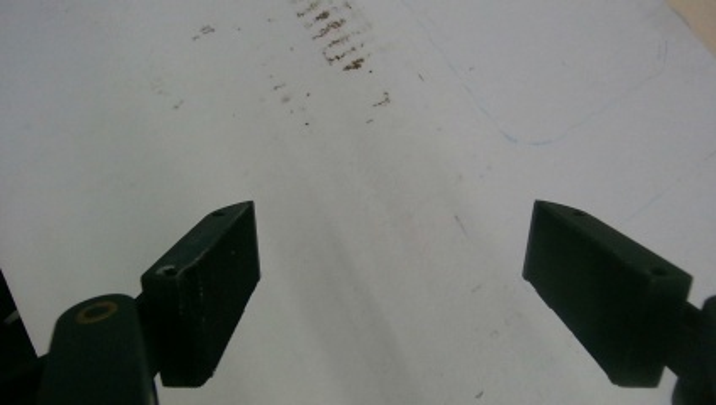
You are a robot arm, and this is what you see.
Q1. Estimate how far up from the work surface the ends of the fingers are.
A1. The tips are 11.1 cm up.

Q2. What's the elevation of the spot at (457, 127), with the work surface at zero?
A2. It's 0.0 cm up.

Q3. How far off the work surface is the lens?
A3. It's 22.0 cm up.

